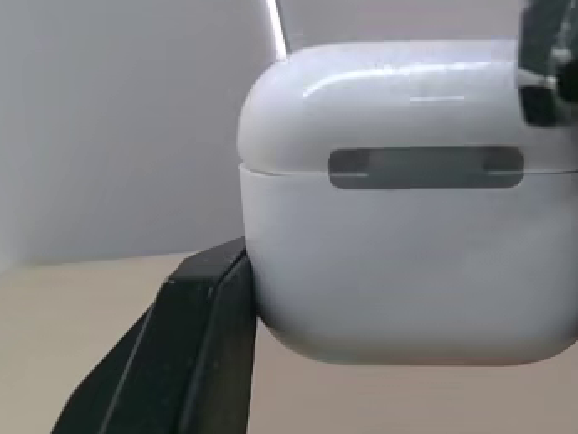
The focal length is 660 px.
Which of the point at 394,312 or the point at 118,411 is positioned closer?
the point at 118,411

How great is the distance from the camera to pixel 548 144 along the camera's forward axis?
0.073 metres

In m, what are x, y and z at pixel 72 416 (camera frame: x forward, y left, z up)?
(0.064, 0.020, -0.019)

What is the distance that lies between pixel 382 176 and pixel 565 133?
21mm

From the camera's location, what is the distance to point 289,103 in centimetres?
7.8

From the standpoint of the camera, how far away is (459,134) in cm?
7.4

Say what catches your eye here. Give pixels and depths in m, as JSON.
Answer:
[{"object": "white case", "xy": [423, 205], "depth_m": 0.078}]

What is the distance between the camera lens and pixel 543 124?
69mm

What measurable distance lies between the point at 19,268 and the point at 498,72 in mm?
853

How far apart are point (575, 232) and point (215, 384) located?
4.5 cm

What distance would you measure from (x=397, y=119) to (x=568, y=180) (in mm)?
21

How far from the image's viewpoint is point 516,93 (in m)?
0.070

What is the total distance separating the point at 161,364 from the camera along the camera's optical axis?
6.7cm

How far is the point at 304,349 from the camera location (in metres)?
0.090

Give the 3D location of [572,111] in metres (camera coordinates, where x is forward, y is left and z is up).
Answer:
(0.066, -0.029, 0.011)

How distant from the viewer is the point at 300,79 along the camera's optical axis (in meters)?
0.078
